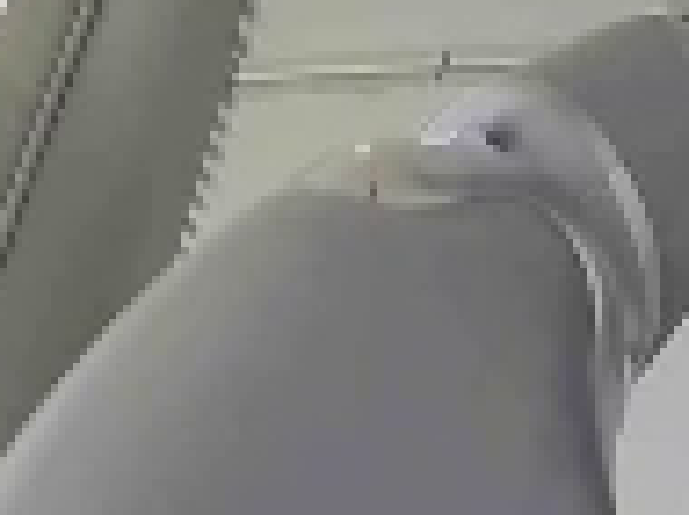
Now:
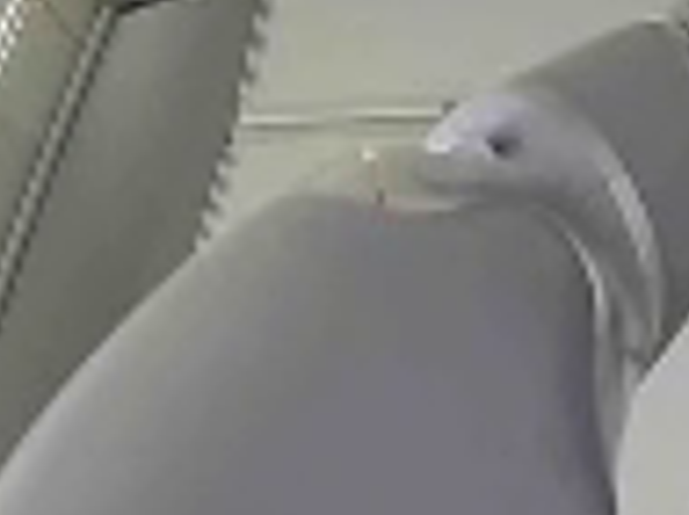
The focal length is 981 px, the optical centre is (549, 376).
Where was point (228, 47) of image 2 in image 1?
[222, 8]
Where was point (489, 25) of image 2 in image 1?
out of view
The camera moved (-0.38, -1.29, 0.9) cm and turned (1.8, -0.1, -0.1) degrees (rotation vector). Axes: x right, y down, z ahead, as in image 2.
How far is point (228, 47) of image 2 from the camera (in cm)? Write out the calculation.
In image 1: (222, 8)
Lens distortion: too large to triangulate
Depth ≈ 192.7 cm
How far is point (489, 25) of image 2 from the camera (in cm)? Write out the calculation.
In image 1: out of view, so can't triangulate
Depth ≈ 125.9 cm
